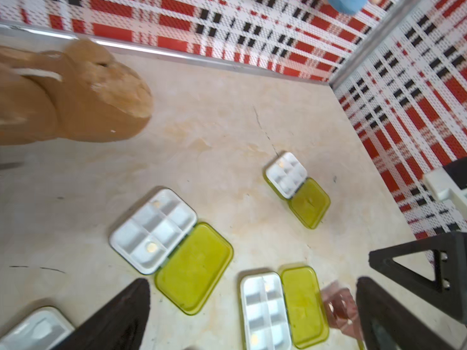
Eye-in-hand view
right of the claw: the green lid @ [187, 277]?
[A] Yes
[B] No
[B] No

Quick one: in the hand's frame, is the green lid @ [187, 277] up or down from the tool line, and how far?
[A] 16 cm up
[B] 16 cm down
[B] 16 cm down

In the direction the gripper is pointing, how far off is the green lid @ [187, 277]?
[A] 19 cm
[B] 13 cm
[B] 13 cm

